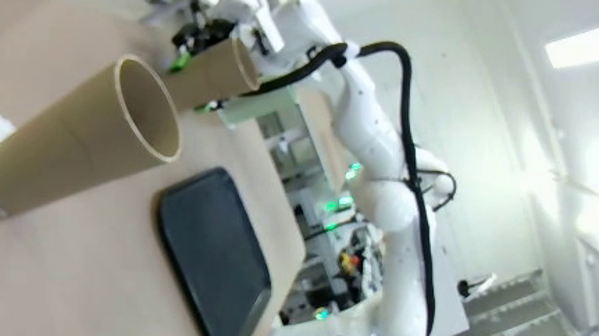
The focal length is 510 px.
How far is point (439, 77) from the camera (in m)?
5.012
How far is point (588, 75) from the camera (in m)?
2.877
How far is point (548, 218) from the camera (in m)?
4.447
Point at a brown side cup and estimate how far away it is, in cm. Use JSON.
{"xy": [113, 128], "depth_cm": 33.7}
